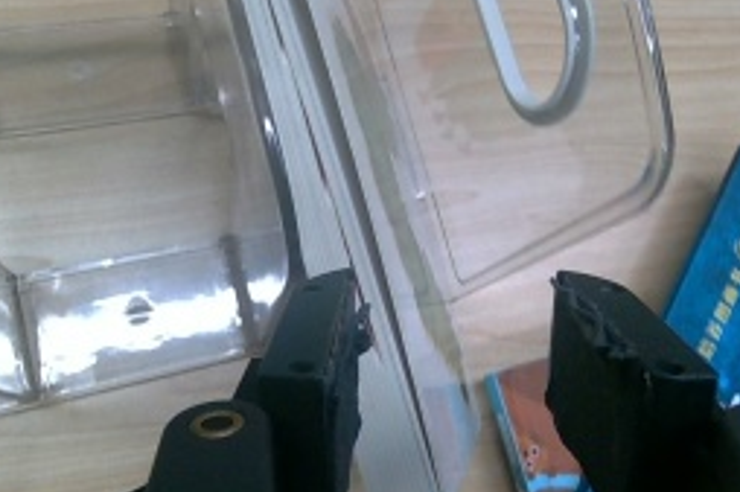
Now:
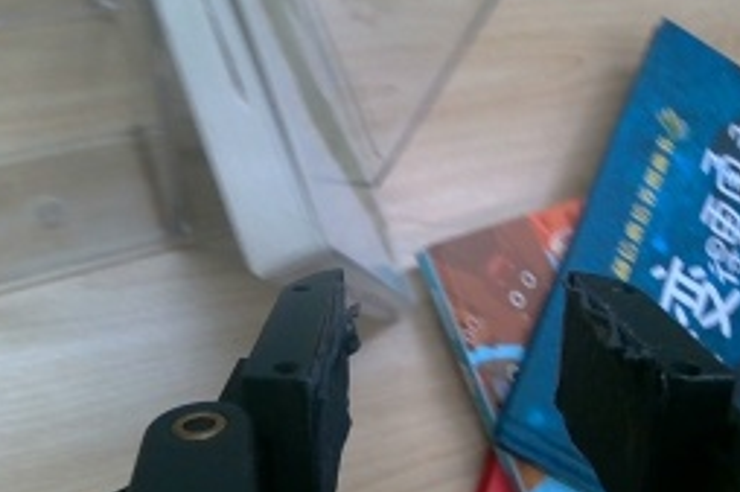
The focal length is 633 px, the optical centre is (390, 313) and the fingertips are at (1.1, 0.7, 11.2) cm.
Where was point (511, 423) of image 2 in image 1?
out of view
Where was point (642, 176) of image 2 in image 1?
[713, 309]
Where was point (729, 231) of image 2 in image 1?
out of view
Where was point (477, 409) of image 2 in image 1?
out of view
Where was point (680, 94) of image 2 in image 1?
out of view
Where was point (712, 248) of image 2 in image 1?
out of view
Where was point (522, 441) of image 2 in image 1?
out of view
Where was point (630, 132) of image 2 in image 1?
[705, 263]
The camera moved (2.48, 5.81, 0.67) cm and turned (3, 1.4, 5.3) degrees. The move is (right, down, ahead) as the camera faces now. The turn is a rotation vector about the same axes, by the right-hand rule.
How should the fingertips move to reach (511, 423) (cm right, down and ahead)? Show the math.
In image 1: out of view, so can't triangulate
Estimated depth ~ 22.3 cm
Right of the camera = (x - centre x) * depth / focal length = (511 - 390) * 22.3 / 633 = 4.3 cm
Down from the camera = (y - centre y) * depth / focal length = (423 - 313) * 22.3 / 633 = 3.9 cm
From the fingertips = (right, down, depth) - fingertips = (4.3, 3.9, 22.3) - (1.1, 0.7, 11.2) = (3.2, 3.2, 11.1) cm
Between the fingers? no
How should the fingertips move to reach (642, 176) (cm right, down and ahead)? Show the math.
In image 1: (713, 309)
Lens distortion: small
With the camera's turn undone = (713, 309) rotated by (-3, -1.4, -5.3) degrees = (694, 313)
Parallax in y = 313 - 176 = 137 px
Pixels from centre = 313 - 313 = 0 px
Depth = (focal length * move down - pixels from centre * move ahead) / parallax = (633 * 5.81 - 0 * 0.67) / 137 = (3677.73 - 0) / 137 = 3677.73 / 137 = 26.8 cm
Right of the camera = (x - centre x) * depth / focal length = (642 - 390) * 26.8 / 633 = 10.7 cm
Down from the camera = (y - centre y) * depth / focal length = (176 - 313) * 26.8 / 633 = -5.8 cm
From the fingertips = (right, down, depth) - fingertips = (10.7, -5.8, 26.8) - (1.1, 0.7, 11.2) = (9.6, -6.5, 15.6) cm
Between the fingers? no
